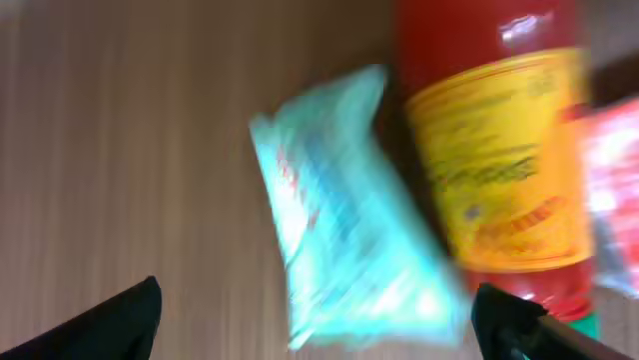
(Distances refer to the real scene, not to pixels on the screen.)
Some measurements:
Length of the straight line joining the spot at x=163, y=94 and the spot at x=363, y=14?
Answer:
roughly 0.147 meters
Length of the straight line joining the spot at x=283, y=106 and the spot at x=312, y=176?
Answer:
roughly 0.062 meters
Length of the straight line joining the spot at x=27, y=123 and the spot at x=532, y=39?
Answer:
roughly 0.360 meters
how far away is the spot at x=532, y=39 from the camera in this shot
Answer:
roughly 0.112 meters
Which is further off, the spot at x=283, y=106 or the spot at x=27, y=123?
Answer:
the spot at x=27, y=123
